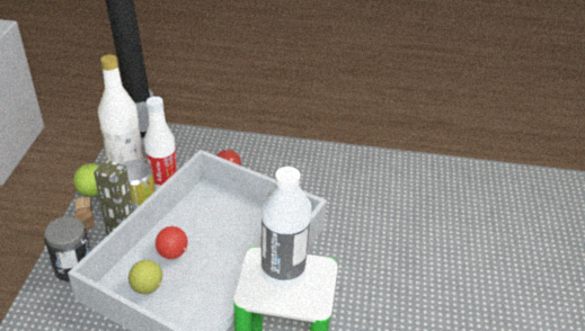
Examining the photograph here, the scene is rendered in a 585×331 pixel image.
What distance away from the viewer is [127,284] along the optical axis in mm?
1185

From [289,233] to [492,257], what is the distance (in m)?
0.579

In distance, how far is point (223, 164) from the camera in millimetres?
1357

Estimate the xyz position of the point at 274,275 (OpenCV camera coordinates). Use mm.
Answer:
(-26, 156, 922)

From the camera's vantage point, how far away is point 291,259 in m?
0.899

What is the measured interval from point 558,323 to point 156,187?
31.74 inches

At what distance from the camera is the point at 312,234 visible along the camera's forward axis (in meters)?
1.274

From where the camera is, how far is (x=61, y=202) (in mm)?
2226

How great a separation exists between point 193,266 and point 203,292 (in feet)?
0.217

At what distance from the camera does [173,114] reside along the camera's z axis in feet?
8.679

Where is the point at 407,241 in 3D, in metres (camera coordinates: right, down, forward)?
(0.227, 0.151, 1.306)

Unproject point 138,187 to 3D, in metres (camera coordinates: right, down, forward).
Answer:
(-0.300, 0.043, 1.250)

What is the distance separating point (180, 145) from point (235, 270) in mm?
405

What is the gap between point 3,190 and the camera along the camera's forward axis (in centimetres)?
225.6

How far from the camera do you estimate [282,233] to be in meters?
0.864

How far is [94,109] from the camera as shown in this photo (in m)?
2.648

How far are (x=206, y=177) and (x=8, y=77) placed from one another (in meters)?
1.198
